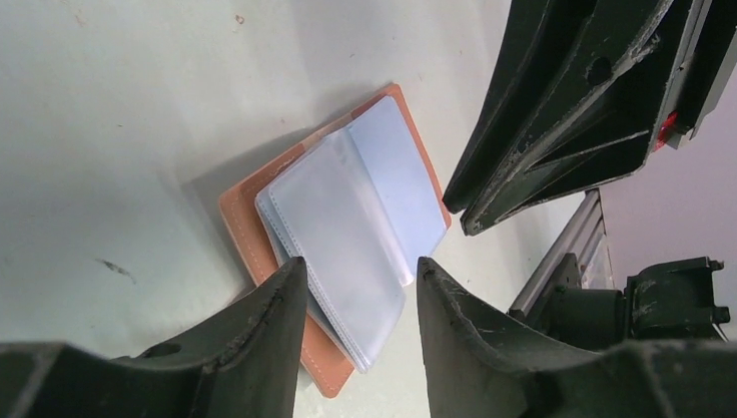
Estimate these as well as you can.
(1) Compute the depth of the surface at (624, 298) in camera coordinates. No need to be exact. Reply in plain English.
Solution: Looking through the camera, the surface at (624, 298) is about 41 centimeters away.
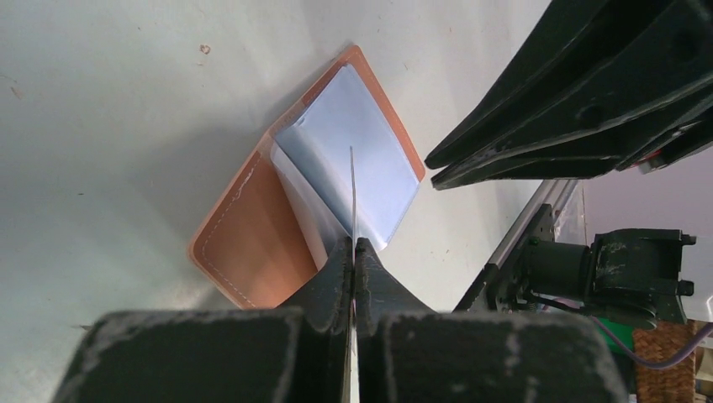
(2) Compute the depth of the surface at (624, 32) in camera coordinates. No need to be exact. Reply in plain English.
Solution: Looking through the camera, the surface at (624, 32) is about 12 centimeters away.
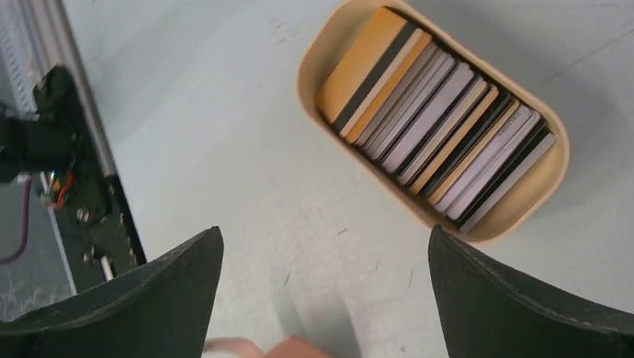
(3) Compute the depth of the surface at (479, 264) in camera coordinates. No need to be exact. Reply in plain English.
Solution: Looking through the camera, the surface at (479, 264) is about 10 centimeters away.
